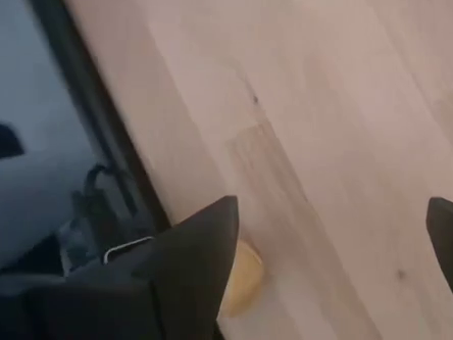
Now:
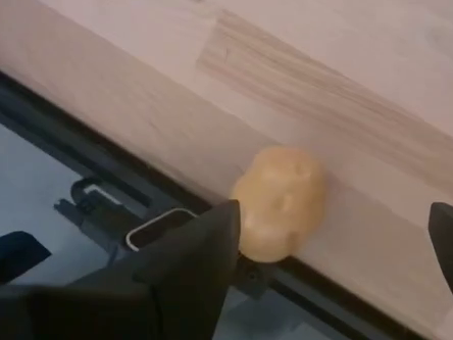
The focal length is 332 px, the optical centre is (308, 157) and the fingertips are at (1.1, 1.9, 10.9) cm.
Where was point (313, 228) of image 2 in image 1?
[240, 310]
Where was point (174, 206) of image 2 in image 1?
[148, 233]
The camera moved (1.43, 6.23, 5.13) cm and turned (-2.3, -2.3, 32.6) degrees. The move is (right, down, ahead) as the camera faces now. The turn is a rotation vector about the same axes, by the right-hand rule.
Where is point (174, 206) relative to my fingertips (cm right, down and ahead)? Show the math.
In image 1: (148, 233)
Lens distortion: small
With the camera's turn undone = (148, 233) rotated by (2.3, 2.3, -32.6) degrees = (226, 287)
Parallax in y = 287 − 206 = 81 px
Pixels from centre = 287 − 157 = 130 px
Depth = (focal length × move down − pixels from centre × move ahead) ÷ parallax = (332 × 6.23 − 130 × 5.13) ÷ 81 = (2068.36 − 666.9) ÷ 81 = 1401.46 ÷ 81 = 17.3 cm
Right of the camera = (x − centre x) × depth ÷ focal length = (174 − 308) × 17.3 ÷ 332 = -7.0 cm
Down from the camera = (y − centre y) × depth ÷ focal length = (206 − 157) × 17.3 ÷ 332 = 2.6 cm
Offset = (right, down, depth) − fingertips = (-7.0, 2.6, 17.3) − (1.1, 1.9, 10.9) = (-8.1, 0.7, 6.4) cm
Between the fingers? no
